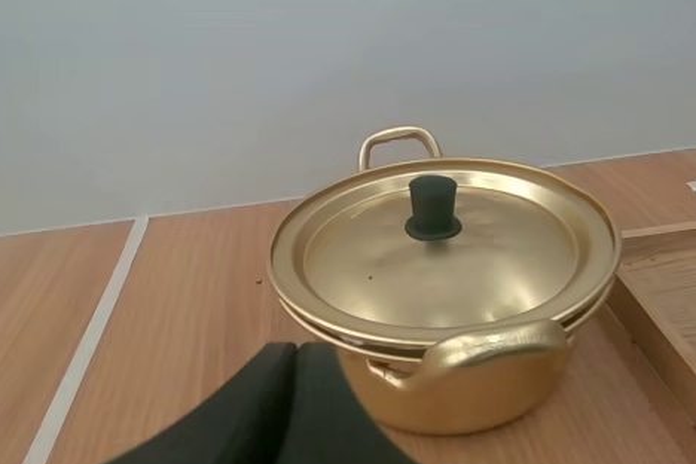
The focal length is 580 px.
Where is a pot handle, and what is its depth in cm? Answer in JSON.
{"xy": [467, 350], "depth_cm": 20.0}
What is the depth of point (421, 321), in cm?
23.9
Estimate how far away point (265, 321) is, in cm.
35.6
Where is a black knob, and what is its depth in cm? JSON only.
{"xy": [432, 223], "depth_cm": 27.5}
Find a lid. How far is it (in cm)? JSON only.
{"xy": [405, 258], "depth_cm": 27.1}
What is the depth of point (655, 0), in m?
0.439
